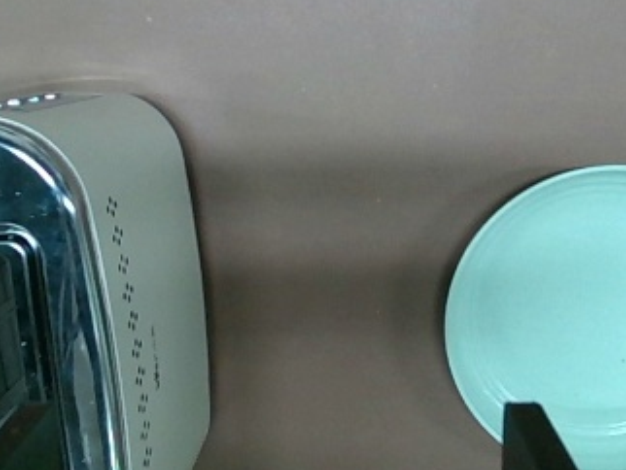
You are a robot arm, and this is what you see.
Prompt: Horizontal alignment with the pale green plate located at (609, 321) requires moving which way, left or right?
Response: right

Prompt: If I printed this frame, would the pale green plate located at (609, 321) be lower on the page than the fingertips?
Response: no

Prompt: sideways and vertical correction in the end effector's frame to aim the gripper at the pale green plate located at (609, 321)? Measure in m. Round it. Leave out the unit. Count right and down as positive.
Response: [0.19, 0.08]

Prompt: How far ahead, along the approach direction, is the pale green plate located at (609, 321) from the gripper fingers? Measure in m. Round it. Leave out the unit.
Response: 0.30

